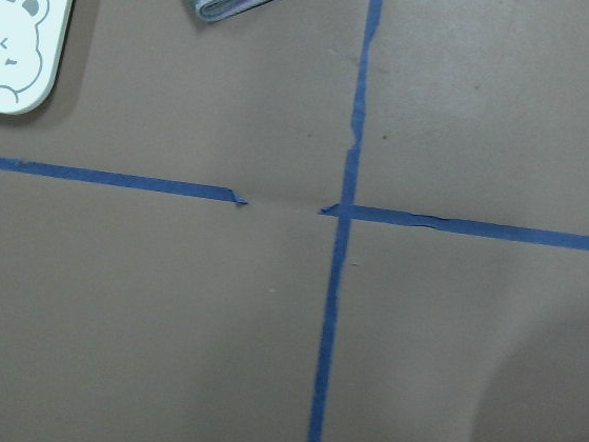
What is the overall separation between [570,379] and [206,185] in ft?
0.948

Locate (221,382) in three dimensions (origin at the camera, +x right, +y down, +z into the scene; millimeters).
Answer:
(-53, 118, 354)

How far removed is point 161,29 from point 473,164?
0.864ft

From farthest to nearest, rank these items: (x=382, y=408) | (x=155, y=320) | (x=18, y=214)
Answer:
1. (x=18, y=214)
2. (x=155, y=320)
3. (x=382, y=408)

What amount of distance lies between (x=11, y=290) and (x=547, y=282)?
0.400 meters

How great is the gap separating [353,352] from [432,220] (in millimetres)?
109

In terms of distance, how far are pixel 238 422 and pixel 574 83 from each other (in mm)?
341

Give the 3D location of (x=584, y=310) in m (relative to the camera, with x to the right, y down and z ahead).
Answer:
(0.196, 0.061, 0.327)

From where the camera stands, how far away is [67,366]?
371 millimetres

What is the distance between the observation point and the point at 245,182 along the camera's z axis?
0.367 meters

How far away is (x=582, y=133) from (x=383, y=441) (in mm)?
256

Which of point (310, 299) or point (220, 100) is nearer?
point (310, 299)

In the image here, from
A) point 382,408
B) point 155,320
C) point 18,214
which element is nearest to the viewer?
point 382,408

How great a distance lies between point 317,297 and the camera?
0.352 m

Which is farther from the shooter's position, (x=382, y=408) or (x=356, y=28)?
(x=356, y=28)

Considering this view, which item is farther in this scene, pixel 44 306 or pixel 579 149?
pixel 44 306

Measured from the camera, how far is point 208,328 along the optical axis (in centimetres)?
36.0

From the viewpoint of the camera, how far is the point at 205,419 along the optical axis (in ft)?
1.158

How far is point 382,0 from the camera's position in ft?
1.206

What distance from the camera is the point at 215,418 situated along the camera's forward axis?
0.352 meters

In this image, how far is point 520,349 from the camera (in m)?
0.330

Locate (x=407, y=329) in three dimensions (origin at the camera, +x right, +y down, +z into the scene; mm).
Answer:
(80, 77, 341)

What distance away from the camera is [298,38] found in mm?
373
